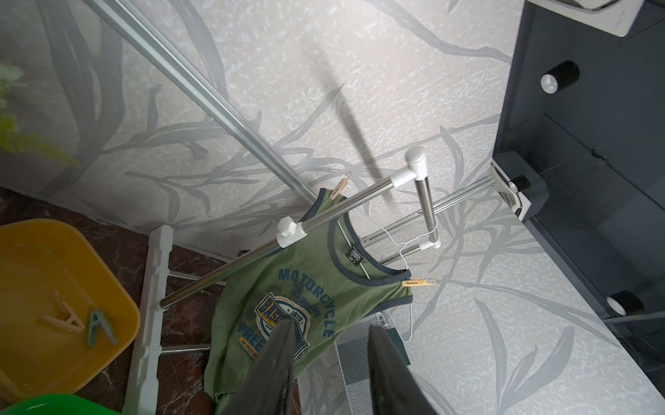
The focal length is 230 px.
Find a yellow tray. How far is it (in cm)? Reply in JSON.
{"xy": [70, 270], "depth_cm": 42.4}
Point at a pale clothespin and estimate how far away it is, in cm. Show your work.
Location: (409, 283)
Edges: (401, 282), (435, 282)
Apparent size = 435 - 401 = 34 px
Real size ≈ 8.1 cm
Distance = focal length · real size / apparent size = 230 · 8.1 / 34 = 54.8 cm
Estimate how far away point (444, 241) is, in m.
0.90
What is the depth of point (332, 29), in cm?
38.3
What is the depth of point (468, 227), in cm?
87.8
